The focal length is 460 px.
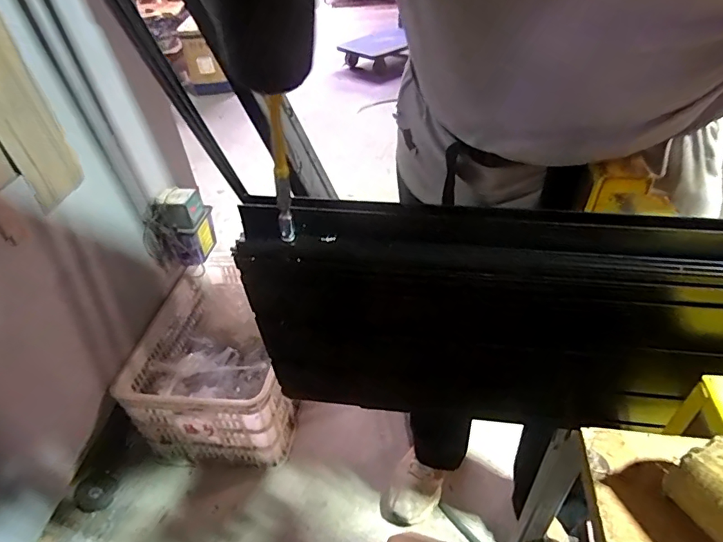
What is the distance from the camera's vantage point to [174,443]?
1.150 m

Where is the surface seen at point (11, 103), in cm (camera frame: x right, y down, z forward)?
(-59.5, -28.5, 80.8)

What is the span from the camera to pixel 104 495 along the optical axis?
3.757ft

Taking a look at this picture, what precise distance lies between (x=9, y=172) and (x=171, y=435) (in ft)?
2.189

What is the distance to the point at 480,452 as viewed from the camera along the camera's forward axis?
115.6 centimetres

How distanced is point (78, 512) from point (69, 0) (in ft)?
3.673

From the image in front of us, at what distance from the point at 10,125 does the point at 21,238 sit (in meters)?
0.195

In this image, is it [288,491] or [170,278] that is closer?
[288,491]

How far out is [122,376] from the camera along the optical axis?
107.6cm

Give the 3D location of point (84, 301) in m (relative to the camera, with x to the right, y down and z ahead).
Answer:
(-0.601, 0.067, 1.020)

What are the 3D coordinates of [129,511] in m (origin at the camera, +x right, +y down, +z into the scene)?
(-0.558, 0.578, 1.121)

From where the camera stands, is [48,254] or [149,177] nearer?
[48,254]

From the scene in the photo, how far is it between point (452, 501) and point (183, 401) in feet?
2.220

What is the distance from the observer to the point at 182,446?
1.151 m

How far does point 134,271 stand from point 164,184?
24.5 cm

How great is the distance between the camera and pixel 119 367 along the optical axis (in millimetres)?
1104

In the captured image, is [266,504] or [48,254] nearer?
[48,254]

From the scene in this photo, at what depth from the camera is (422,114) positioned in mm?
527

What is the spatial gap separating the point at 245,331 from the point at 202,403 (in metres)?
0.388

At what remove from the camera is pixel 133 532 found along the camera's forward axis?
108.5 centimetres

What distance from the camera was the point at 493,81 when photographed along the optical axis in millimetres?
340

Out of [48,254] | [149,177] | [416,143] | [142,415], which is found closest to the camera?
[416,143]

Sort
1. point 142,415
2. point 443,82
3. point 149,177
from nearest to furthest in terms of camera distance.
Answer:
1. point 443,82
2. point 142,415
3. point 149,177
